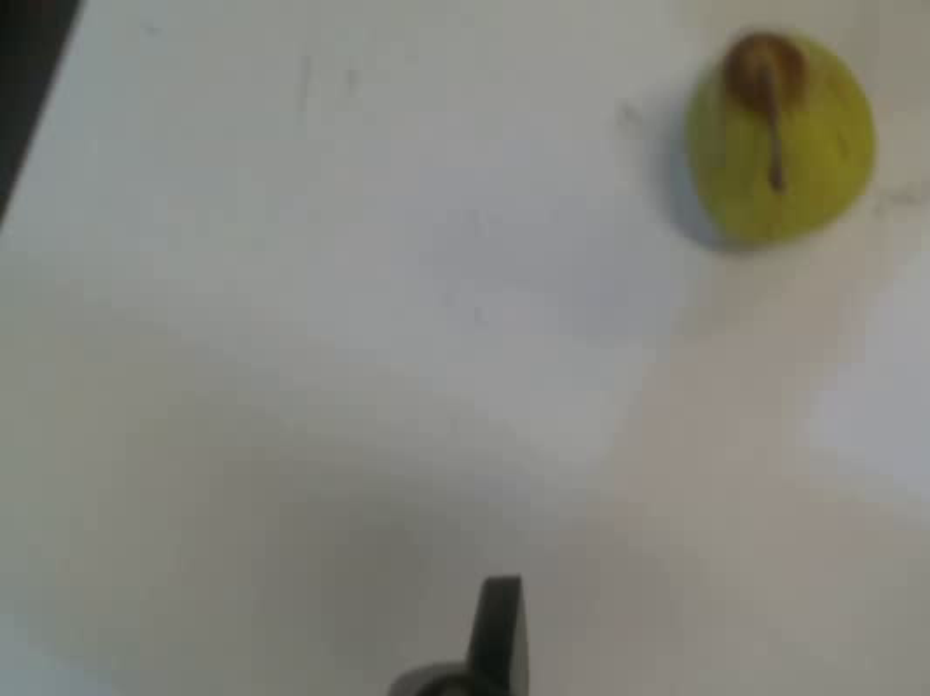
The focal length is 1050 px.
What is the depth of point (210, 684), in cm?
52.0
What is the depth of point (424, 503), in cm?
49.6
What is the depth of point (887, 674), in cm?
45.7
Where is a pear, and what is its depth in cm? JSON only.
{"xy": [780, 135], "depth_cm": 39.6}
